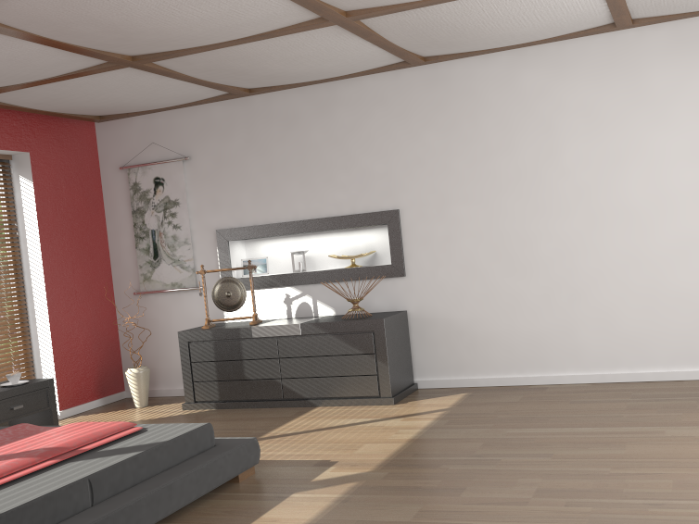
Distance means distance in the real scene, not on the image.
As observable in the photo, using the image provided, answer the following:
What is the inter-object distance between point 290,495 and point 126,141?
13.9 ft

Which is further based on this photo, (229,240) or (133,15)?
(229,240)

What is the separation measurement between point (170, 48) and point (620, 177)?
3057 mm

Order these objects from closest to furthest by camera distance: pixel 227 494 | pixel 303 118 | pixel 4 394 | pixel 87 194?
pixel 227 494, pixel 4 394, pixel 303 118, pixel 87 194

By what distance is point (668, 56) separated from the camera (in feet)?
17.7

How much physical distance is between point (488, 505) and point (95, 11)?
285 centimetres

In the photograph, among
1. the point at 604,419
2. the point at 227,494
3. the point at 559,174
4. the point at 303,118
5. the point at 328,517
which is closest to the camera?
the point at 328,517

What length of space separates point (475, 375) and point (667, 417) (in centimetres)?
176

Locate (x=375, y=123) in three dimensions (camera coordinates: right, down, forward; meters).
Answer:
(0.20, -1.05, 6.24)

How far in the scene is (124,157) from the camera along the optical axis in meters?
7.14

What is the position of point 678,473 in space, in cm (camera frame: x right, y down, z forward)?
(144, 93, 352)

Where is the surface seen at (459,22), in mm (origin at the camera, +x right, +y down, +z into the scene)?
(625, -1361, 4668)

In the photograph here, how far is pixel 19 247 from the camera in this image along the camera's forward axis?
21.7 feet

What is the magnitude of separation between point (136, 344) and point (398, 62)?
11.0ft

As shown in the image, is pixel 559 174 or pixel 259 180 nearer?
pixel 559 174

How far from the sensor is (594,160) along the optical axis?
222 inches

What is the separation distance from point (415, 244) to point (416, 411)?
136cm

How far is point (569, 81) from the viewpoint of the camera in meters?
5.66

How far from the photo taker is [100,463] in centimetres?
356

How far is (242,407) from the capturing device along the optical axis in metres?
6.16

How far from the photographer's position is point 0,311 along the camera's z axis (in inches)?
249

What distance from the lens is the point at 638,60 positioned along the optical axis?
18.0 ft

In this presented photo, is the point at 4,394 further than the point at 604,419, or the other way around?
the point at 4,394
